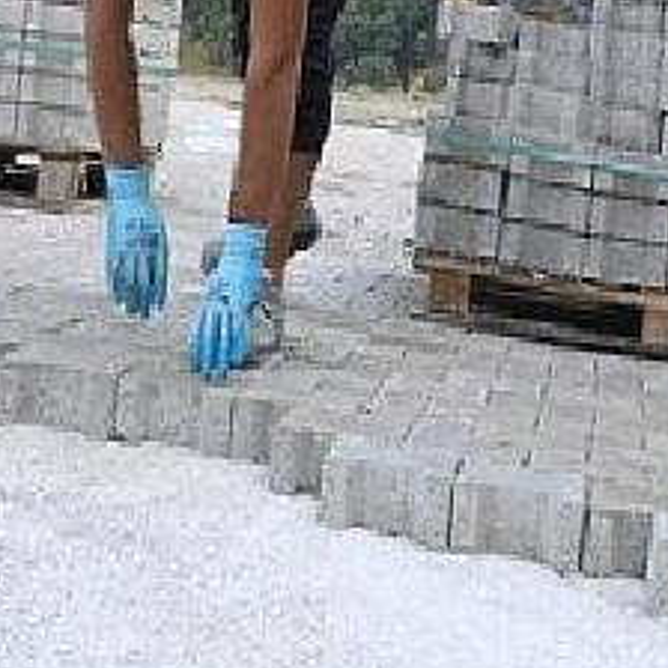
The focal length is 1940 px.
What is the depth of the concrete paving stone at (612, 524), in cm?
308.0
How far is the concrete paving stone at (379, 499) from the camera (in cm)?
315.6
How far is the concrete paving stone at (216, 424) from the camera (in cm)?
359.2
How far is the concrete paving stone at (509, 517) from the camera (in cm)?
310.4
